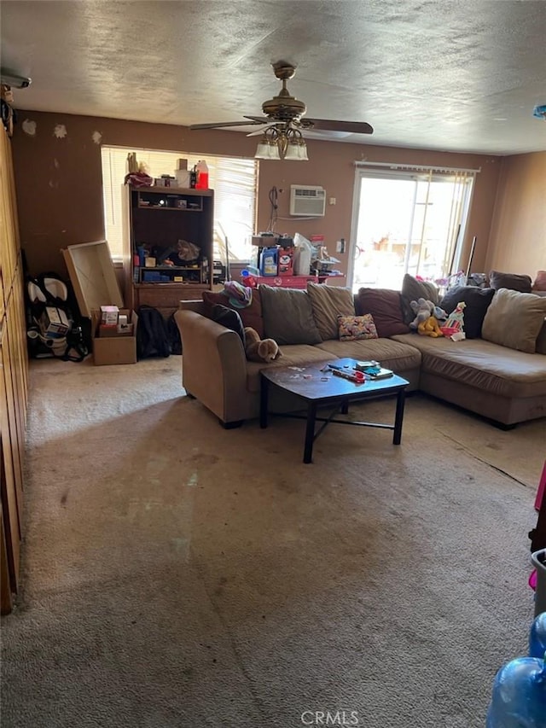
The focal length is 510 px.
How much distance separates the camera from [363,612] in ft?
6.39

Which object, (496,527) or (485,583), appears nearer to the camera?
(485,583)

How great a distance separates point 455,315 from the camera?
15.0 feet

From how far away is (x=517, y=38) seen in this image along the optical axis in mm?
2438

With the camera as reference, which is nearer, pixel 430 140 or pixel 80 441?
pixel 80 441

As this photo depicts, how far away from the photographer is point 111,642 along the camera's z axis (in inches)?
69.4

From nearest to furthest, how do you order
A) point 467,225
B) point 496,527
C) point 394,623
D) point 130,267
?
point 394,623 < point 496,527 < point 130,267 < point 467,225

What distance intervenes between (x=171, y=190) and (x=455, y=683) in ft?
15.2

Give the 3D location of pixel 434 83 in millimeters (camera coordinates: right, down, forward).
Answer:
(1045, -1814, 3316)

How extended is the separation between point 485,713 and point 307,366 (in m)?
2.36

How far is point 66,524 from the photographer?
2.40 meters

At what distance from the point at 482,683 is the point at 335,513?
3.39ft

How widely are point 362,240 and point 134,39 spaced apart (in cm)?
475

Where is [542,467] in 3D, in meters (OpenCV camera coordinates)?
(1.66, 0.64, 3.16)

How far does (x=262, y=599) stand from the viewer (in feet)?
6.53

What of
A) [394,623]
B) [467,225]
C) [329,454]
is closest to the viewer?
[394,623]

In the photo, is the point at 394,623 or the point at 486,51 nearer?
the point at 394,623

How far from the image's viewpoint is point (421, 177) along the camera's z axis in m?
6.98

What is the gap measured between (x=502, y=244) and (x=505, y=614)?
6.59m

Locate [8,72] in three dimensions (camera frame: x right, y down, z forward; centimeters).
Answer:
(-167, -184, 324)

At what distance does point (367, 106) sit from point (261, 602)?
3.79 m

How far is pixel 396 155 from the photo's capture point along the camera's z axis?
6.68 metres

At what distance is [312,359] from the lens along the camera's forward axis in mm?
3754
